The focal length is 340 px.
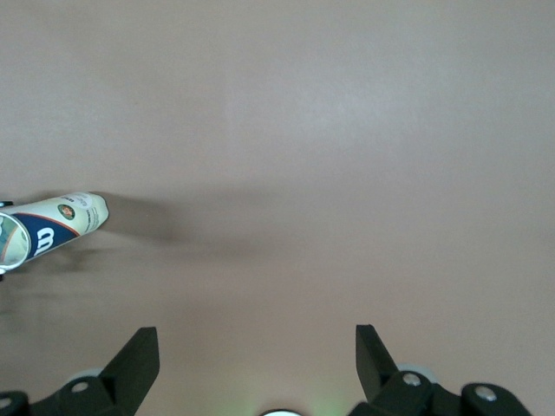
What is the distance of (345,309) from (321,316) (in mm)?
49

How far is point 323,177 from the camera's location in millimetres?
603

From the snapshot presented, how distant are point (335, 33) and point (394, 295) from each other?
485mm

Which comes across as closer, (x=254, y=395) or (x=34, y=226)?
(x=34, y=226)

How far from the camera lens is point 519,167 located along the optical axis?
591 mm

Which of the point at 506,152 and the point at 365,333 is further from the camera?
the point at 506,152

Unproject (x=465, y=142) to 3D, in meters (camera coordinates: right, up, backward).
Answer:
(0.326, 0.117, -0.585)

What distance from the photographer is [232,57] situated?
1.861 feet

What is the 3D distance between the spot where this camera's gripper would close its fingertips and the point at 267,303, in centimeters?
50.6

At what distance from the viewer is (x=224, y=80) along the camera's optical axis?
575 millimetres

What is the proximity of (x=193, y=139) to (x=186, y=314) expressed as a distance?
340 millimetres

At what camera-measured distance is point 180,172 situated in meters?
0.608

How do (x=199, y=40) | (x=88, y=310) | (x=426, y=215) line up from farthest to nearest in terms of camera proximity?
(x=88, y=310) → (x=426, y=215) → (x=199, y=40)

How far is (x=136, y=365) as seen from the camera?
125 mm

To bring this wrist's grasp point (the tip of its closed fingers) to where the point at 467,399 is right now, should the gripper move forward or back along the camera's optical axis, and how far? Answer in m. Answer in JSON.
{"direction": "back", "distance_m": 0.069}

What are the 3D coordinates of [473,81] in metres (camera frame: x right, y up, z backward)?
(0.329, 0.218, -0.564)

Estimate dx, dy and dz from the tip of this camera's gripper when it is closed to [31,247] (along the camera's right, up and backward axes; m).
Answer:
(-0.312, 0.010, -0.269)

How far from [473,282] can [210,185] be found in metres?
0.529

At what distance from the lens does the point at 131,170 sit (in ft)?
1.998

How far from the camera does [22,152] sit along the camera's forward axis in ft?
1.992

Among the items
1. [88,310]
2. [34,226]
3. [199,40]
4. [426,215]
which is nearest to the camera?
[34,226]

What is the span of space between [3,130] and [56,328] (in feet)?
1.301

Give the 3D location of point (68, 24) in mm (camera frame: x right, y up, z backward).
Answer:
(-358, 313, -563)

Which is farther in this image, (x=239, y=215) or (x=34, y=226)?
(x=239, y=215)

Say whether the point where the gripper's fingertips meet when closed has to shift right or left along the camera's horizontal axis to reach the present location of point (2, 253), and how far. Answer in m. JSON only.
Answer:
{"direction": "left", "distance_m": 0.351}

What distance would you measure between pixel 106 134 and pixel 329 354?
0.599 m

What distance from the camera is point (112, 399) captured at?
4.38 inches
